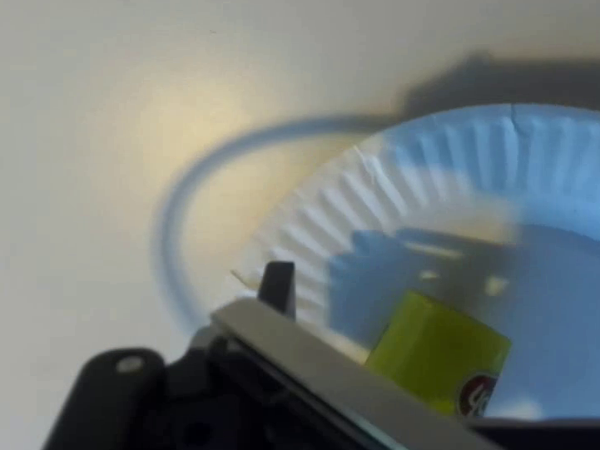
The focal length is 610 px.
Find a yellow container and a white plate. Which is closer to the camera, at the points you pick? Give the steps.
Yellow container: pixel (440, 353), depth ~ 17.8 cm
White plate: pixel (493, 207), depth ~ 21.0 cm
Comparison: 17.8 < 21.0
Closer to the camera: yellow container
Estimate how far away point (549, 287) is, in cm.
21.3
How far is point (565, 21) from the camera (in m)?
0.206
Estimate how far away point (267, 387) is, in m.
0.103
